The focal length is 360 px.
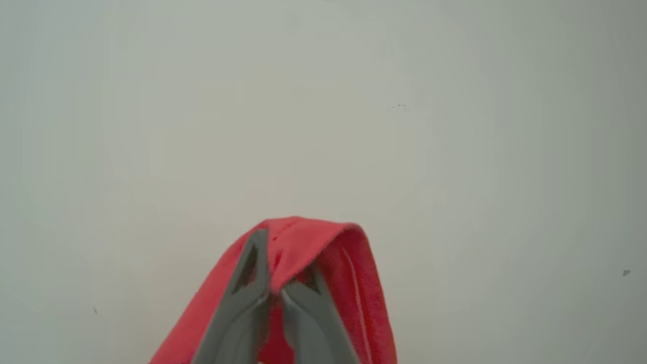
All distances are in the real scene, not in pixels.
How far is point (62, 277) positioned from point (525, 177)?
0.548 meters

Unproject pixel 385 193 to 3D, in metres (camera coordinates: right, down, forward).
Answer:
(0.059, 0.011, 0.355)

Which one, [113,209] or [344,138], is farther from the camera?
[113,209]

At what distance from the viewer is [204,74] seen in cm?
37.6

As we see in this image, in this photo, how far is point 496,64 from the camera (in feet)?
1.082

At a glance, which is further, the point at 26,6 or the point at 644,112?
the point at 26,6

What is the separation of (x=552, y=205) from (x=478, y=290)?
0.099 meters

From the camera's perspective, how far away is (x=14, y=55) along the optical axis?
412 millimetres

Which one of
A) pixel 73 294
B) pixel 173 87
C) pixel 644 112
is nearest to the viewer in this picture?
pixel 644 112

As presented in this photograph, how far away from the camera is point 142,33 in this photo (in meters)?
0.383

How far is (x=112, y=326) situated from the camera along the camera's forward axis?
0.428 meters

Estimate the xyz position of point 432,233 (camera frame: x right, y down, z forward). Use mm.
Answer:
(104, 49, 350)

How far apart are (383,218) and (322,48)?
169 mm

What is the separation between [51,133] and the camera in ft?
1.367

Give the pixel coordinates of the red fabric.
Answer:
[365, 307]

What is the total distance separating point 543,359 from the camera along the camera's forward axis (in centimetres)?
33.8

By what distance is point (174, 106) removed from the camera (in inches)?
15.16

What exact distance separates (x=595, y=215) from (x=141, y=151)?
1.476ft
